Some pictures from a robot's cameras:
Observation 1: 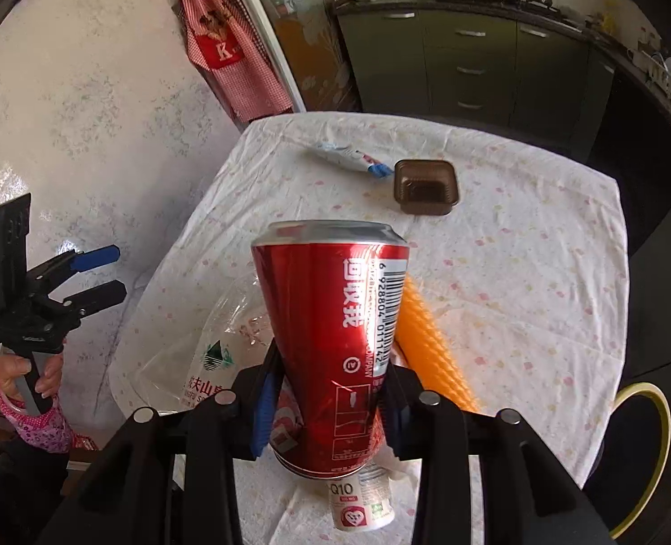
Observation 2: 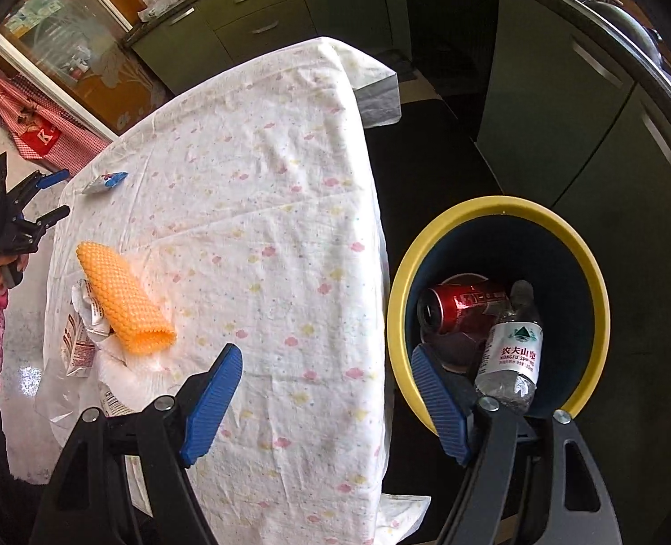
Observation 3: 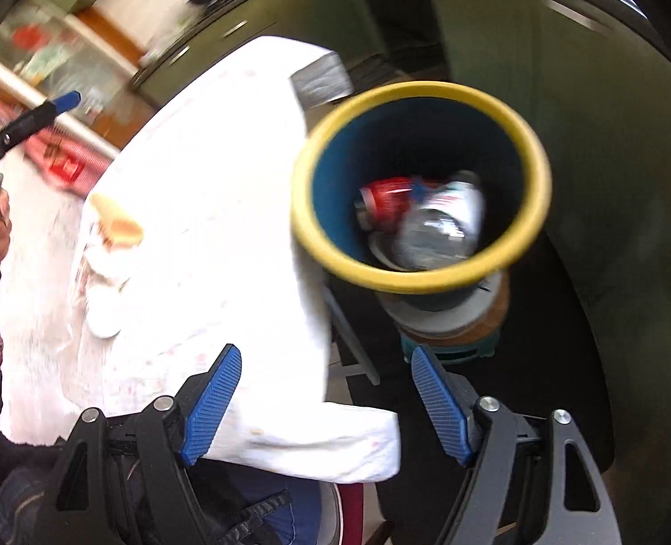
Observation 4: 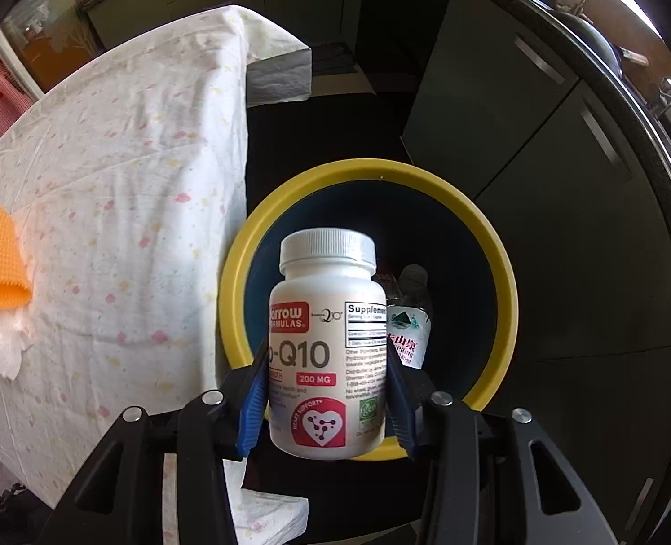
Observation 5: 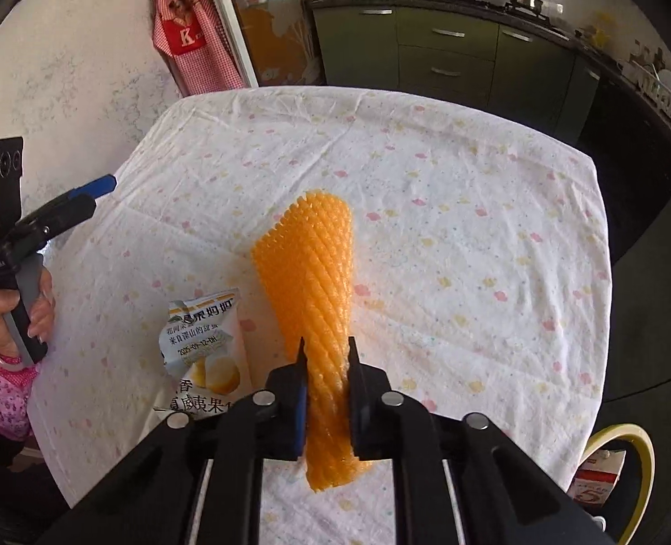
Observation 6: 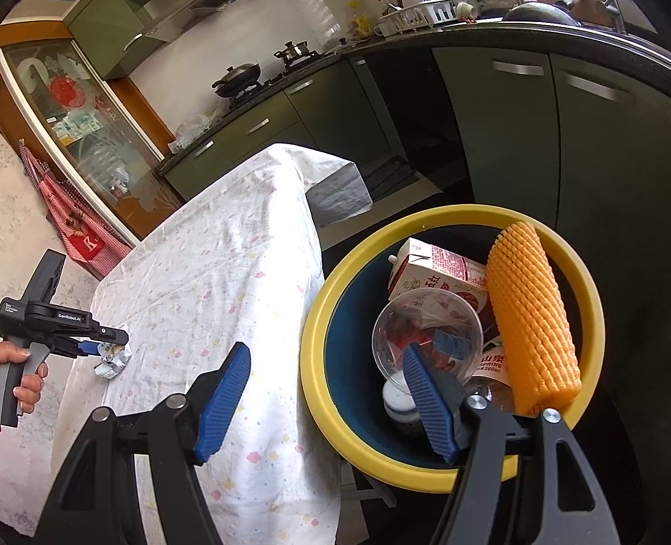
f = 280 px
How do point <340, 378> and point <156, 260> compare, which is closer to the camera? I'd say point <340, 378>.
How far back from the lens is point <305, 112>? Estimated at 133 cm.
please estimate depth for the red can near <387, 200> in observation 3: Maybe 30 cm.
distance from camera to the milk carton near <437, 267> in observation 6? It's roughly 21 cm from the lens.
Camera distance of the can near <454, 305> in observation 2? Somewhere near 28 cm.
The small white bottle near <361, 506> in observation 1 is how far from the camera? Somewhere near 14 cm.
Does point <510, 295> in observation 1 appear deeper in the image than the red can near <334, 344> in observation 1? yep
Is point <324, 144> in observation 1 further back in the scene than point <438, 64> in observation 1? nope
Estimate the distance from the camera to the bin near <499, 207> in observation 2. Approximately 22 cm.
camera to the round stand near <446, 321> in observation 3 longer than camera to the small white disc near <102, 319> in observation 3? yep
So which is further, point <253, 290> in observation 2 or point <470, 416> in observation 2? Point <253, 290> in observation 2, it's more distant.
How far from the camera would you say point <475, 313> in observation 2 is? About 29 cm from the camera.
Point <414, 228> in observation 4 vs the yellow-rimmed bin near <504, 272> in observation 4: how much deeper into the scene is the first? 6 cm farther.
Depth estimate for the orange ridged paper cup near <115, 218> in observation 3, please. Roughly 22 cm from the viewpoint.
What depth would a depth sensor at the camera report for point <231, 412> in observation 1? 7 cm, roughly.
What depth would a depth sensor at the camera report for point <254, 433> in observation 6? I'd estimate 14 cm.
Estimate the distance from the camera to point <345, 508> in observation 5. That's 11 cm.
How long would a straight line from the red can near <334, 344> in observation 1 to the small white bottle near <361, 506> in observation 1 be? ~15 cm
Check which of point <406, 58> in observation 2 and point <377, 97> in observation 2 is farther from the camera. Point <406, 58> in observation 2 is further away.
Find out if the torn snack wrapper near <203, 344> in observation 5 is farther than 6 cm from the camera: yep
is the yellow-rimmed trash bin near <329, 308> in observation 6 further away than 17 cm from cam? yep
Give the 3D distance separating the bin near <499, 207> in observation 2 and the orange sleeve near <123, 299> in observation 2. Straight line: 34 cm.
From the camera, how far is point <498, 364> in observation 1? Around 20 cm.
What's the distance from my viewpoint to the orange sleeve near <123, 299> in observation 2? Close to 17 cm.
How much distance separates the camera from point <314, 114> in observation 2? Depth: 24 cm.
